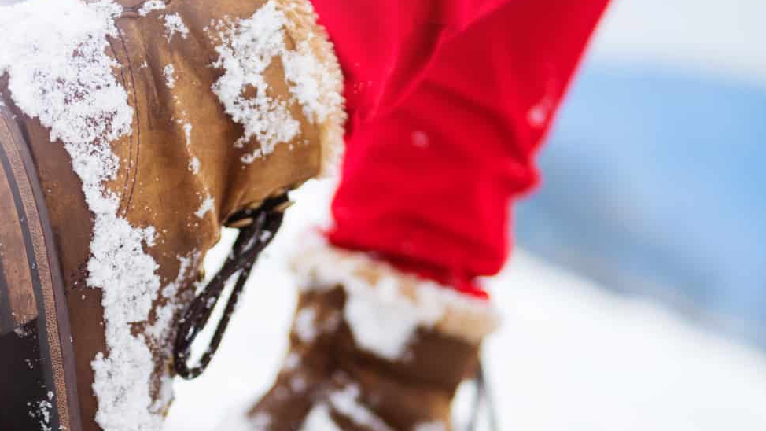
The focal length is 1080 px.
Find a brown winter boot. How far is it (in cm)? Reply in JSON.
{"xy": [90, 235], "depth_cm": 40.0}
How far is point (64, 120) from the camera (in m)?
0.389
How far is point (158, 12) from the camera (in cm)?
41.0
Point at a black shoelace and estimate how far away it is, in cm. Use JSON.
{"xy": [211, 292], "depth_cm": 44.6}
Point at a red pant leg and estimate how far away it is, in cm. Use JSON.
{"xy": [470, 130], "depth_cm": 60.9}
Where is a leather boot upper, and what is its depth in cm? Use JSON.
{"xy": [160, 171], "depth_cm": 41.3}
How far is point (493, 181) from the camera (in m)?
0.615
